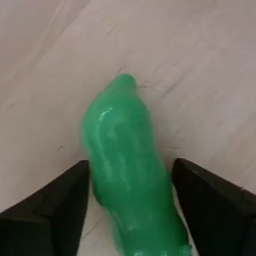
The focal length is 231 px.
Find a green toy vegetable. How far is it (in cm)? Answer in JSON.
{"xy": [129, 177], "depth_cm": 8.9}
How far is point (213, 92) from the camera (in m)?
0.100
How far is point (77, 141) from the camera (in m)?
0.103
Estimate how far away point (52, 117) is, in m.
0.104
